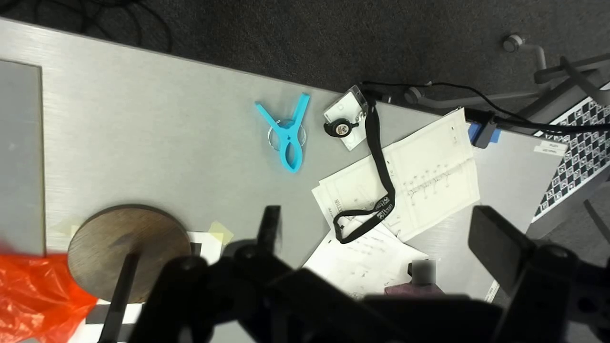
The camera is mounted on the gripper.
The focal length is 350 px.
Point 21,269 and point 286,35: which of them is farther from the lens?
Point 286,35

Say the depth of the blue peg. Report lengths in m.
About 0.526 m

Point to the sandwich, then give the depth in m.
No sandwich in view

